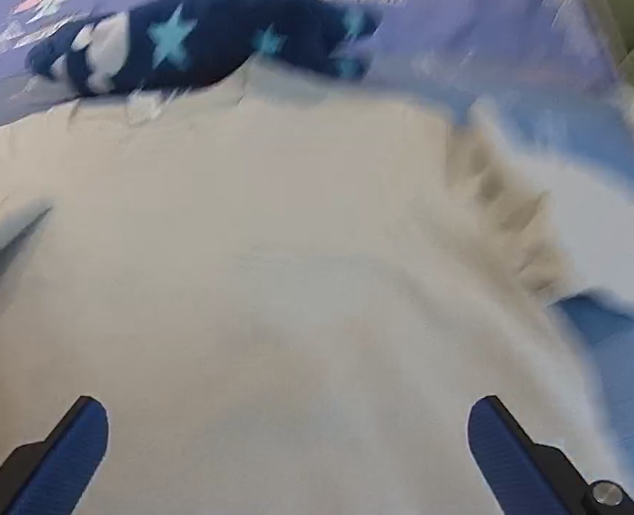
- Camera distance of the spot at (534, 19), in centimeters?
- Estimated at 71.2 cm.
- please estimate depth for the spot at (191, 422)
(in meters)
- That's 0.150 m.
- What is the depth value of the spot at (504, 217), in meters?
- Maybe 0.222 m.
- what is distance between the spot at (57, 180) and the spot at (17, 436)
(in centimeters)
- Straight line: 18.4 cm.
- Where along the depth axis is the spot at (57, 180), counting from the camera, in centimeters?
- It's roughly 26.1 cm from the lens.
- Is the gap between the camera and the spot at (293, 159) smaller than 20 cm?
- No
